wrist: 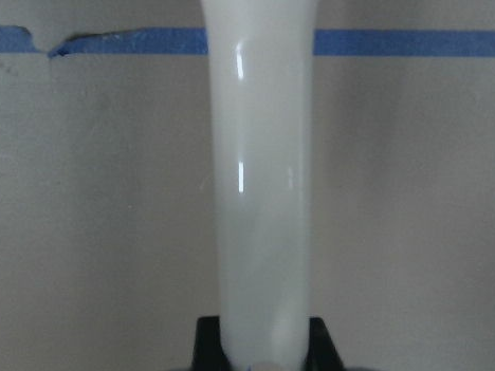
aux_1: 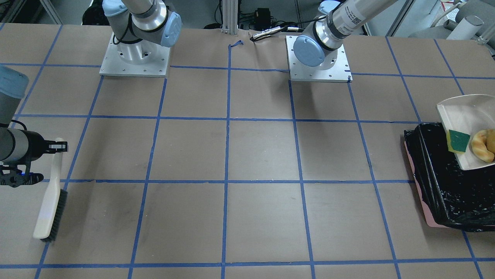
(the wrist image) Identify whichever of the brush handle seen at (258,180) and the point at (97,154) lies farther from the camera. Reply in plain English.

Looks like the point at (97,154).

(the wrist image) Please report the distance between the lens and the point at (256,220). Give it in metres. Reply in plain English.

Depth: 0.124 m.

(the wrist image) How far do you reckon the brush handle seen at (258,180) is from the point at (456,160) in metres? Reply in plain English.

0.125 m

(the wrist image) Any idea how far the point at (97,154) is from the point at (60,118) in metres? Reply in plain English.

It comes to 0.021 m.

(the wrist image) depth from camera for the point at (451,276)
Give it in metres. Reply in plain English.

It's roughly 0.252 m from the lens.

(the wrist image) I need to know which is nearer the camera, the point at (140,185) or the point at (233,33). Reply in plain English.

Looks like the point at (233,33).

